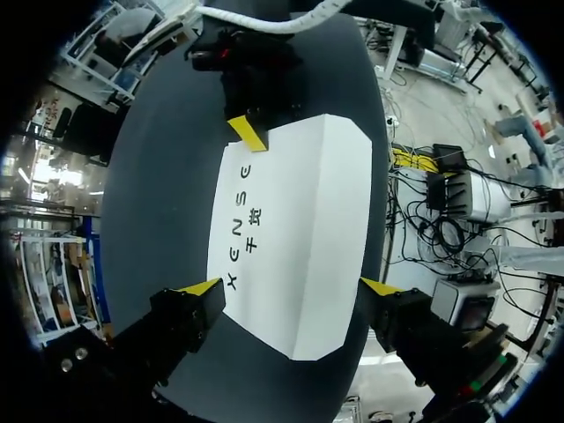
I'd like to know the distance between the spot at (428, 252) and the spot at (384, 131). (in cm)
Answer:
83.7
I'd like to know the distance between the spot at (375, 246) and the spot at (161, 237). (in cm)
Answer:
34.3
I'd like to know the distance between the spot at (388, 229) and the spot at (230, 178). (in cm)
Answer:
88.0
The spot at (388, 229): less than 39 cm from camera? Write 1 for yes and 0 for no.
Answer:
0
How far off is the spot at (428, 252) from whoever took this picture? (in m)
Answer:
0.746
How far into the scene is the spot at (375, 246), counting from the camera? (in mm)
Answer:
212
